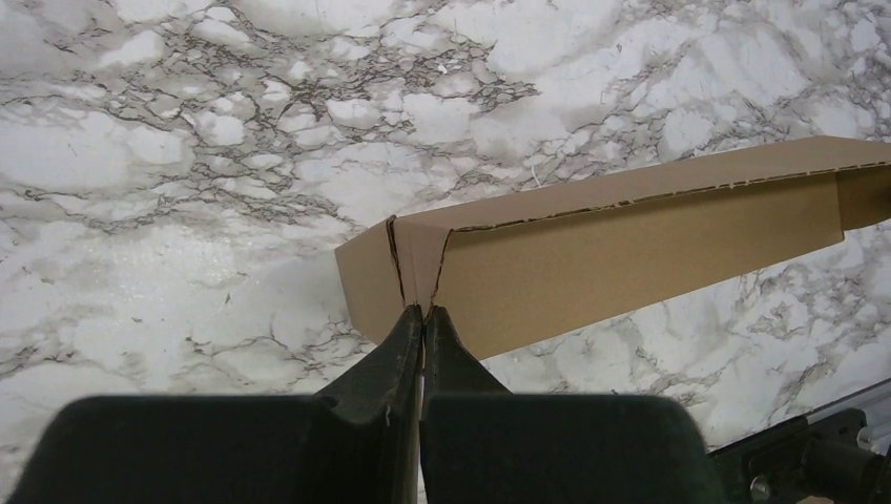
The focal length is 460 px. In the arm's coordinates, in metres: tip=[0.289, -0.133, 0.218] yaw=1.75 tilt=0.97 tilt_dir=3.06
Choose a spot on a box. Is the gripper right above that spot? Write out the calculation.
Box: at (552, 257)
Spot straight below the gripper: (343, 295)
Offset right in the image ≈ 0.063 m
Offset up in the image ≈ 0.021 m
Image right, in the arm's axes = (cos(yaw), sin(yaw)) = (cos(1.75), sin(1.75)) = (-0.178, 0.984)
Image up, in the arm's axes = (-sin(yaw), cos(yaw)) = (-0.984, -0.178)
Move = offset right · image right + offset up · image up = 0.063 · (-0.178, 0.984) + 0.021 · (-0.984, -0.178) = (-0.032, 0.058) m
New position = tip + move = (0.289, -0.133) + (-0.032, 0.058) = (0.257, -0.075) m
Length of the move = √((-0.032)² + 0.058²) = 0.066 m
Lined up (within 0.02 m)? 0.066 ≥ 0.02, so no
